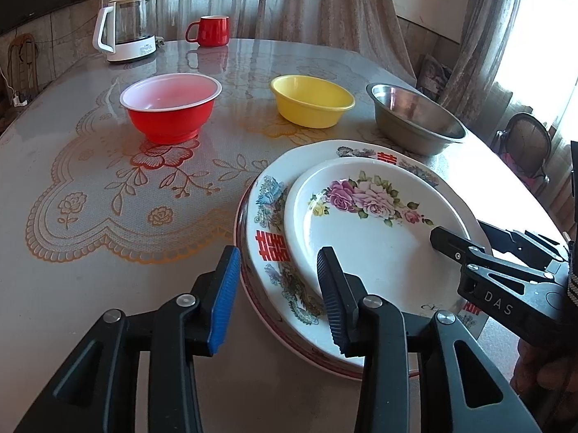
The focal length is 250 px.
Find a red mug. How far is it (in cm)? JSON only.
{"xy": [214, 28], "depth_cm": 55.9}
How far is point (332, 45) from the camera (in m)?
1.556
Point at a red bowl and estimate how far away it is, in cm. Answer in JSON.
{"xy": [173, 109], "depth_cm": 20.7}
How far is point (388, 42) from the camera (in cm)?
162.5
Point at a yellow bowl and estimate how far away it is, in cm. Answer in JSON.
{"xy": [303, 91], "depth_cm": 35.8}
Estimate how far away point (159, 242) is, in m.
0.168
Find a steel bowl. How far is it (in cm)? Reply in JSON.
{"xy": [410, 115], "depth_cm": 35.8}
